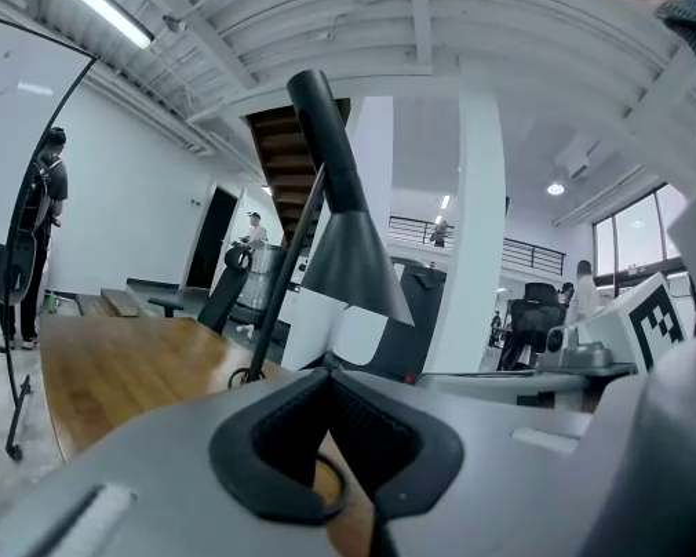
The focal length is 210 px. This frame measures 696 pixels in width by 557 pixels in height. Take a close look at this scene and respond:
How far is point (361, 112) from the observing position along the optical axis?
143.1cm

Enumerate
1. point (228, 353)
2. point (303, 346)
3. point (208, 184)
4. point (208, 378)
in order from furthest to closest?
point (208, 184), point (303, 346), point (228, 353), point (208, 378)

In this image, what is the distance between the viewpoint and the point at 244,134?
2.234 m

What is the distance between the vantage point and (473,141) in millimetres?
989

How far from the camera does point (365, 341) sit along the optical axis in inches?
57.20

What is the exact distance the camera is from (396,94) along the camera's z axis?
4.492ft

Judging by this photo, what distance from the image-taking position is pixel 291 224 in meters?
3.355

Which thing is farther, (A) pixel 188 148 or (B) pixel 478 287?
(A) pixel 188 148

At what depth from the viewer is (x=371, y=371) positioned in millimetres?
1408

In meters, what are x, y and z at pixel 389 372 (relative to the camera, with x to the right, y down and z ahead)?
(0.291, 0.651, 1.372)

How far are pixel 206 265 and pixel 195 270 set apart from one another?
0.263 m

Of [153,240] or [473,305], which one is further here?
[153,240]

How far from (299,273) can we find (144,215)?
259.6 cm

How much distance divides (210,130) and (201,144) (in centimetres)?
28.3

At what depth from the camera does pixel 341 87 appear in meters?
1.402

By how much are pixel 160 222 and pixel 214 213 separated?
44.67 inches

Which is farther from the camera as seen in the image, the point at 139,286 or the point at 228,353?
the point at 139,286

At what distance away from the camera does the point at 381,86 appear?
4.337ft

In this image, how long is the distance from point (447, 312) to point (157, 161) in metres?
3.928

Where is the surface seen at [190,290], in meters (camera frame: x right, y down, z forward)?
(-2.925, 0.246, 3.269)

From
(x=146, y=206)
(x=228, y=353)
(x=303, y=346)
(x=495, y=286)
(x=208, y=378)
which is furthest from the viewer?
(x=146, y=206)

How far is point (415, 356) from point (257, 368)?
1.364 metres

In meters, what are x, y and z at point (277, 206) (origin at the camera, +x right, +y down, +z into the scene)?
(-1.084, -1.132, 3.005)
